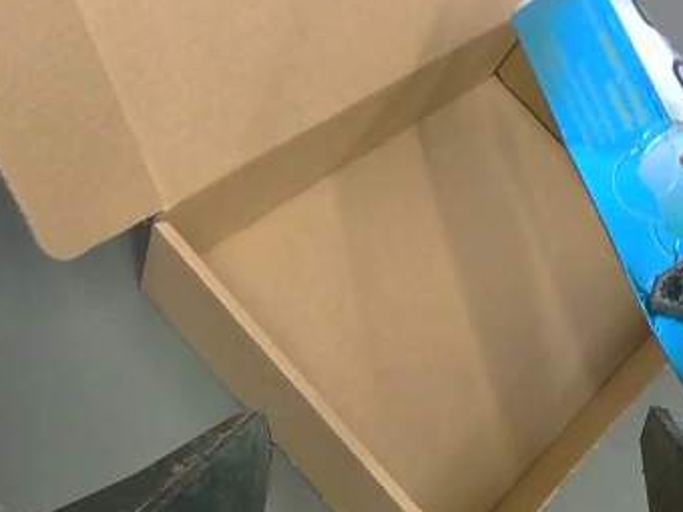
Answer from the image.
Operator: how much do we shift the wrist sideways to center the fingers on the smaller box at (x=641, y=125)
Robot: Right: 7.1 cm
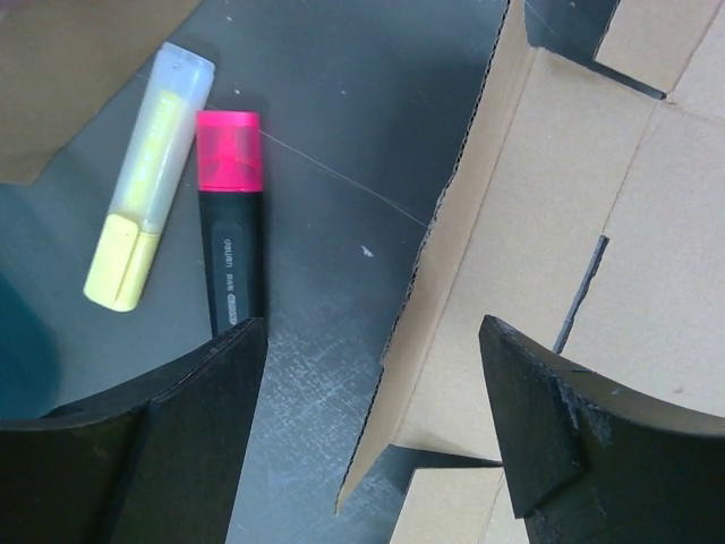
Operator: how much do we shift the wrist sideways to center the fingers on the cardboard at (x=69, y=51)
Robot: Left: 10.7 cm
